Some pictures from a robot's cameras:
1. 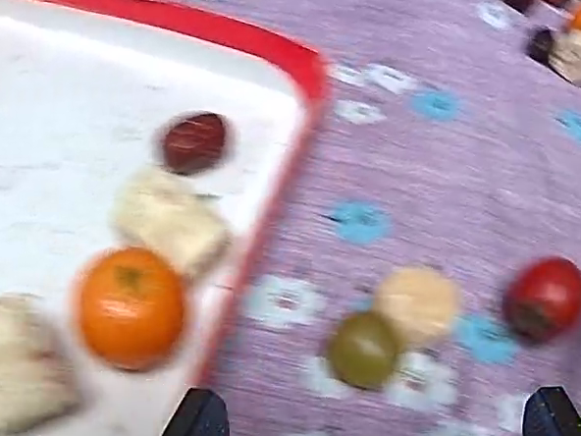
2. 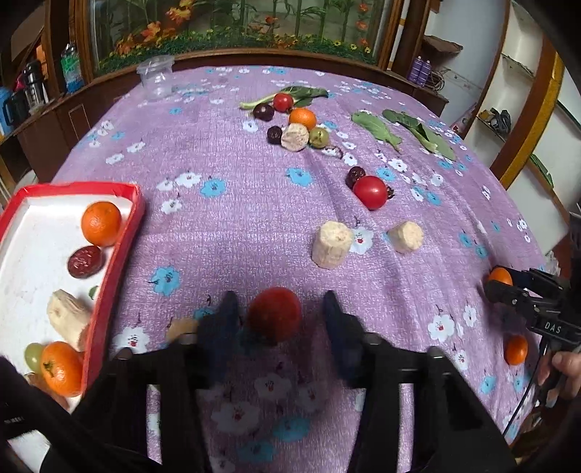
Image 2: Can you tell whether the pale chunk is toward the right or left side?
Left
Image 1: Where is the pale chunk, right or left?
Right
